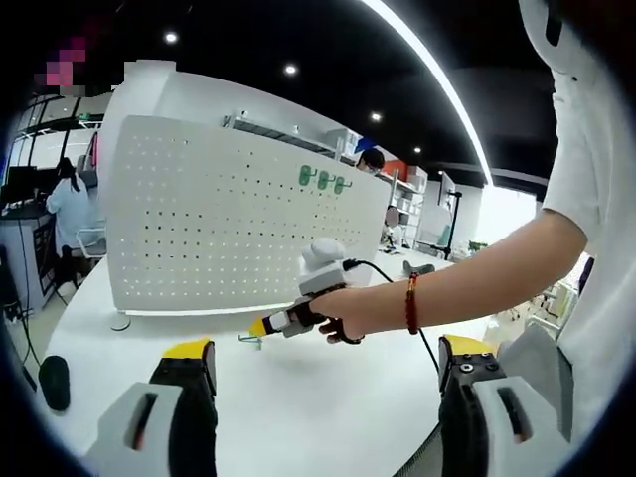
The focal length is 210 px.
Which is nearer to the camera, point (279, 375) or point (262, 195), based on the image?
point (279, 375)

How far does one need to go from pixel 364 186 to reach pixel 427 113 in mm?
3336

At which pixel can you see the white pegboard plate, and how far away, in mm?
(239, 219), 381 mm

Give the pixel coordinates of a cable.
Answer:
(377, 269)

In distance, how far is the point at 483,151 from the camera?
257.2cm

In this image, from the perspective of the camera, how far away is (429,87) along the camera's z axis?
2017 millimetres

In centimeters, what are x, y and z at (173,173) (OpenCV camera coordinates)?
(-25.7, -12.0, 27.8)

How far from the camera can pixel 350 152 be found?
3.01 metres

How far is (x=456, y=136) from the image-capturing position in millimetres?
3047

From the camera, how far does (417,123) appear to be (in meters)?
3.10

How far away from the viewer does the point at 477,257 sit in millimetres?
184

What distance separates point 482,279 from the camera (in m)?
0.17

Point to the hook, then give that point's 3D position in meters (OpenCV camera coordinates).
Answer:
(248, 340), at (-0.135, 0.177, 0.337)

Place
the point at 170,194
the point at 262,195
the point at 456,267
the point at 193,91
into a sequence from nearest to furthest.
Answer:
the point at 456,267, the point at 170,194, the point at 262,195, the point at 193,91

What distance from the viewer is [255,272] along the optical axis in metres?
0.43

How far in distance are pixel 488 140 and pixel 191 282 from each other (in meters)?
4.44

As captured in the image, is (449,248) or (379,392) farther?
(449,248)

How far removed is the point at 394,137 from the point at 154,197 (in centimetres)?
457.6

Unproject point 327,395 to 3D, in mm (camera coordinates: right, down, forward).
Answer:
(6, 221, 248)

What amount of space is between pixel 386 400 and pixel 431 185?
5734 mm
